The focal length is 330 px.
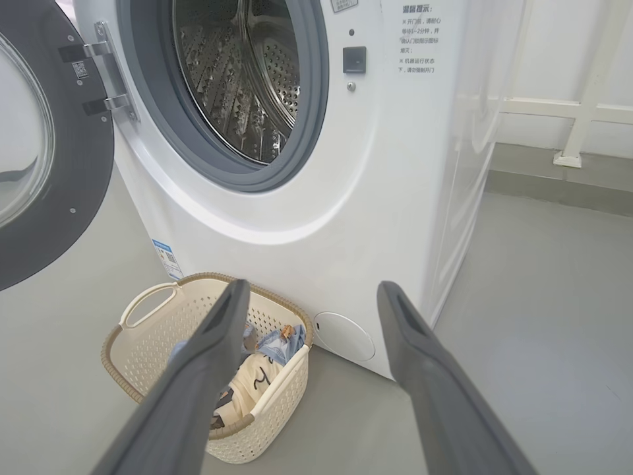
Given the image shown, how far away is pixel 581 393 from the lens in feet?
1.58

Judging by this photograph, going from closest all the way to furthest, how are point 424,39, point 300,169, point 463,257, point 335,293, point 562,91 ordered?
1. point 424,39
2. point 300,169
3. point 335,293
4. point 463,257
5. point 562,91

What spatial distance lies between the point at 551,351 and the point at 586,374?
0.176ft

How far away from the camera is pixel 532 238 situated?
792 mm

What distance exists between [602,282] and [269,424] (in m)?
0.70

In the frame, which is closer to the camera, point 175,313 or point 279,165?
point 279,165

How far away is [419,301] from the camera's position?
38.2 centimetres

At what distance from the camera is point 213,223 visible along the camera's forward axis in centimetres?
53.8

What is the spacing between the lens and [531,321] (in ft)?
1.96

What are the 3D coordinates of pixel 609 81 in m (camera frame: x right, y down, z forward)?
(0.755, -0.402, 0.831)

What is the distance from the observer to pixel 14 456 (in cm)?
44.6

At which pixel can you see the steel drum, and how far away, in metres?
(239, 72), 0.555 metres

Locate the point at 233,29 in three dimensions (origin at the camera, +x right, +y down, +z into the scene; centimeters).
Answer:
(-13.8, -34.7, 53.0)

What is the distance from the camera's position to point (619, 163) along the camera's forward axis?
92.9 cm

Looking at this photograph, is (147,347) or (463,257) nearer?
(147,347)

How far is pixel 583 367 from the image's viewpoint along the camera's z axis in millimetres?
515

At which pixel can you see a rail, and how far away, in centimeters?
(607, 112), 82.9 centimeters

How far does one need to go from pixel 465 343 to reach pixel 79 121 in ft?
2.32

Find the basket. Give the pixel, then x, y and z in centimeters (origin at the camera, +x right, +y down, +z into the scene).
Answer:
[145, 330], at (-27.5, 15.0, 51.2)

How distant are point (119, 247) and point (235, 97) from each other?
0.61 metres
